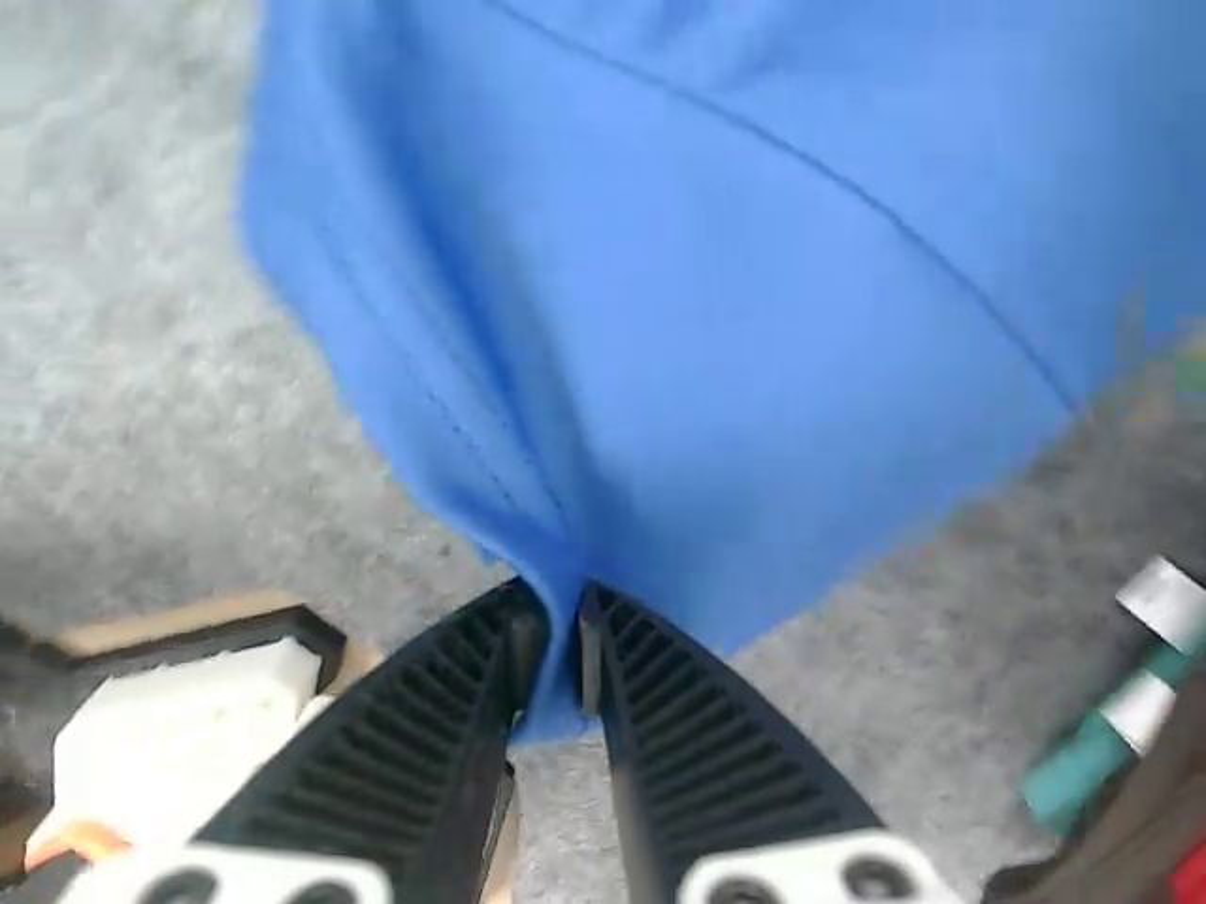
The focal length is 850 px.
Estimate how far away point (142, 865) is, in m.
0.071
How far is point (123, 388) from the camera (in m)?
0.174
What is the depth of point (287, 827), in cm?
8.0
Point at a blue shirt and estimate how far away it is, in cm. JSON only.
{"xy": [717, 321], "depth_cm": 16.0}
